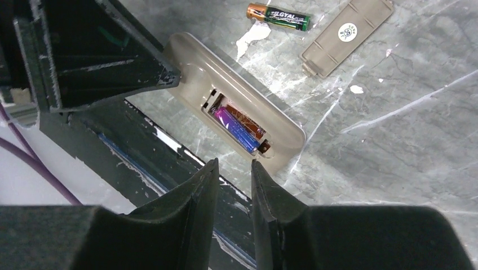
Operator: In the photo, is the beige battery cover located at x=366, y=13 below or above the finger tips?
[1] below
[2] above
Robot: [2] above
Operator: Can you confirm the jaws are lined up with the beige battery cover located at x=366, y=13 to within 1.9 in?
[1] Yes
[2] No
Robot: [2] No
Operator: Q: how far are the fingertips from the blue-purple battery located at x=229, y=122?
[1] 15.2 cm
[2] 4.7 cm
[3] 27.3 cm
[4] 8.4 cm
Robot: [2] 4.7 cm
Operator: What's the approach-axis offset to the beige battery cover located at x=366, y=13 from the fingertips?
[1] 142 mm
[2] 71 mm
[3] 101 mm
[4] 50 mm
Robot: [2] 71 mm
